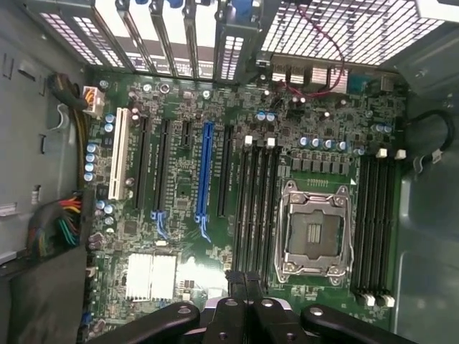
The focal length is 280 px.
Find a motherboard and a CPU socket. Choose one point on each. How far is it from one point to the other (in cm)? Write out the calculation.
Motherboard: at (214, 179), depth ≈ 28.0 cm
CPU socket: at (313, 233), depth ≈ 28.5 cm
Gap across the image ≈ 11.4 cm
Depth gap = 28.5 − 28.0 = 0.5 cm
Total distance = √(gap across the image² + depth gap²) = √(11.4² + 0.5²) = 11.4 cm
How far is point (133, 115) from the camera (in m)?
0.27
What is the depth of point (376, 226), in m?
0.29
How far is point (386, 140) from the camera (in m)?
0.29
